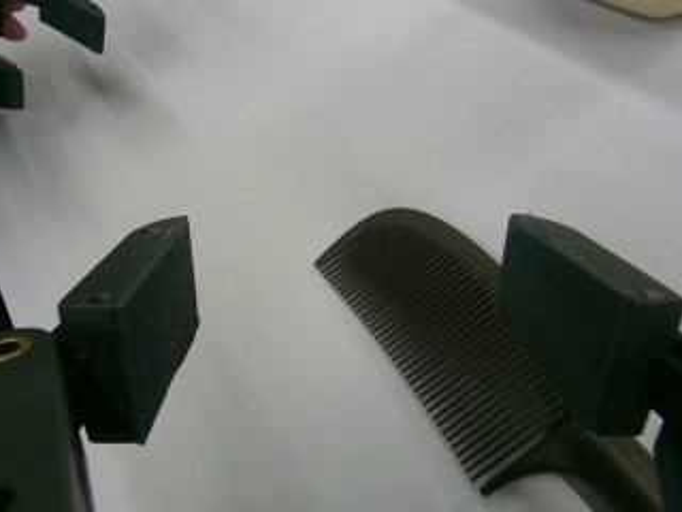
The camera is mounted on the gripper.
Next: point x=107, y=246 or point x=124, y=30, which is closer to the camera? Reply in plain English. -> Point x=107, y=246, by the look of it.
between point x=327, y=252 and point x=75, y=272 which is further from camera
Reply in plain English. -> Point x=75, y=272 is the farther one.
Estimate, in the real 3D scene, the distance from point x=107, y=246 to point x=75, y=272. Answer in cm. Reply in plain English. -> 2.1 cm or so.
Point x=544, y=272 — depth? Answer in cm. Reply in plain English. -> The camera is 9.1 cm from point x=544, y=272.
